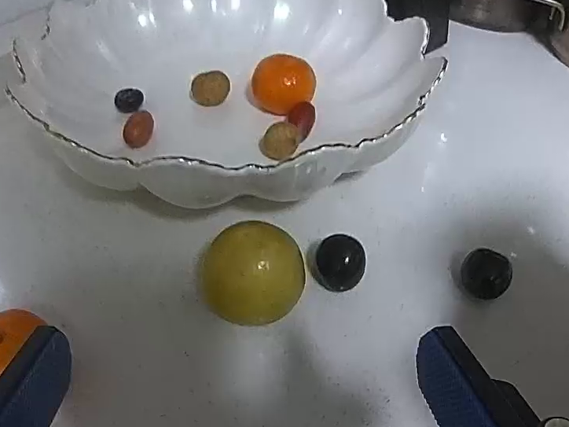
Let's figure out how wide the yellow-green fruit is.
Answer: 4.9 centimeters
How much distance lies between the yellow-green fruit near (254, 273) and the white scalloped bowl near (352, 35), point to point?
Answer: 24.5 centimeters
Which is farther from the spot the photo was taken from, the yellow-green fruit or the white scalloped bowl?
Answer: The white scalloped bowl
